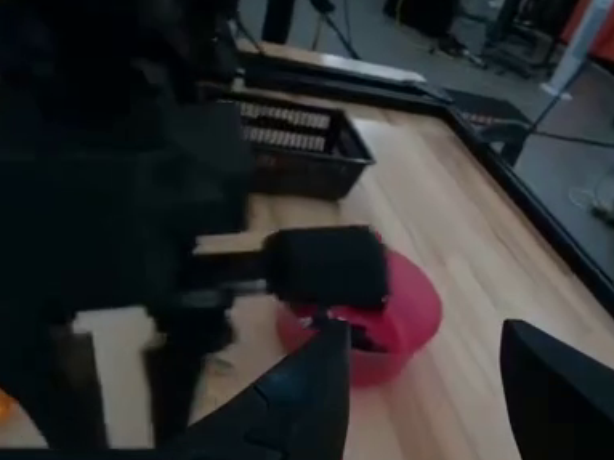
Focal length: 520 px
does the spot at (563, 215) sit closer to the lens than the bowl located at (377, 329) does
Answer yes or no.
No
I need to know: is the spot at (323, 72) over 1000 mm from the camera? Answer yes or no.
No
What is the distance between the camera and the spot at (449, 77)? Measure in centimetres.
The spot at (449, 77) sits about 360.9 cm away.
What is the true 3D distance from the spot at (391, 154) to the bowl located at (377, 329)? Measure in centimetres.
30.5 cm
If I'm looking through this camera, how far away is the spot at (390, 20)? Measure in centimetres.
I'd say 431.0 cm.
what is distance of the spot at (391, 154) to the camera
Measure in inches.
The camera is 25.2 in from the spot at (391, 154).
